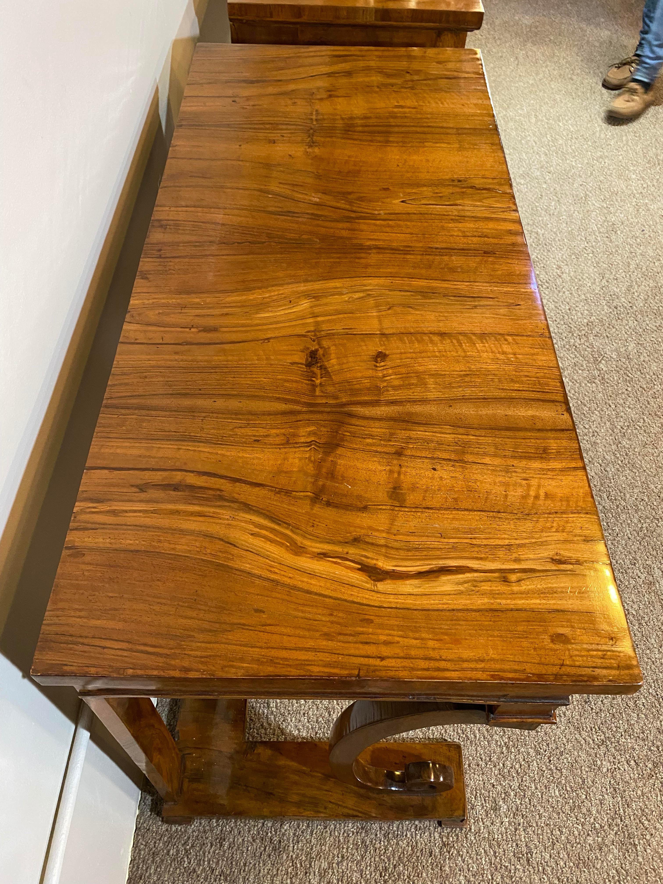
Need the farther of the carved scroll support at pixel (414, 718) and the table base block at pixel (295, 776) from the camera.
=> The table base block.
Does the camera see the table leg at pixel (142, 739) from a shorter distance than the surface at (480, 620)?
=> No.
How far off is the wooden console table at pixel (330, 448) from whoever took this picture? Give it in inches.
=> Approximately 33.5 in.
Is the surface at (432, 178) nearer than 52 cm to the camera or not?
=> No.
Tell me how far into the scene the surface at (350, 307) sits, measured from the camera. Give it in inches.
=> Approximately 37.2 in.
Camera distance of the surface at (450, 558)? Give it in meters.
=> Approximately 0.792 m.
